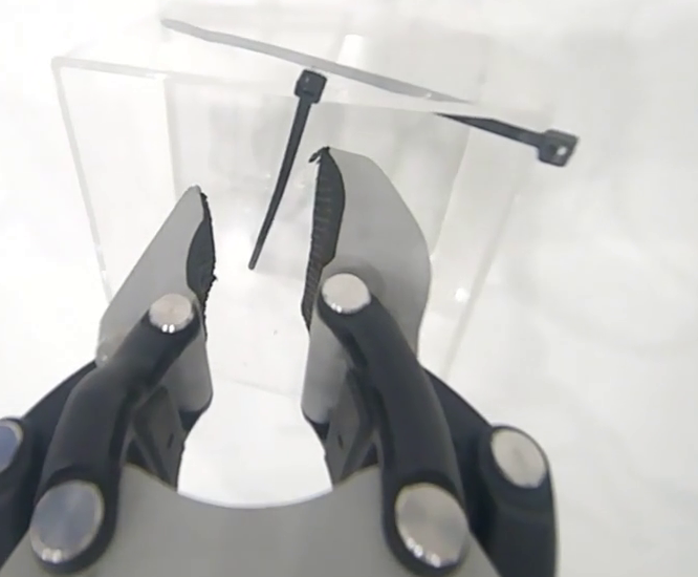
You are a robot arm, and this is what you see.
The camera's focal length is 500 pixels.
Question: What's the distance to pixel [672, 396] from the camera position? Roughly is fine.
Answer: Close to 0.18 meters.

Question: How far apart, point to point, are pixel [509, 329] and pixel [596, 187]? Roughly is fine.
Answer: They're about 0.06 meters apart.

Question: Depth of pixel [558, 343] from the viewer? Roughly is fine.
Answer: Its depth is about 0.17 meters.

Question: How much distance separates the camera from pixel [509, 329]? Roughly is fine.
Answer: 0.17 meters from the camera.

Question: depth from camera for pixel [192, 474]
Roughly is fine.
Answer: It's about 0.29 meters away.

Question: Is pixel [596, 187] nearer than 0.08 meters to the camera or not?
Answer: No

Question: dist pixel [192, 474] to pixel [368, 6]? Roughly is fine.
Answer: About 0.28 meters, straight-line.

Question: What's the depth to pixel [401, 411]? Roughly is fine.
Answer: Approximately 0.07 meters.

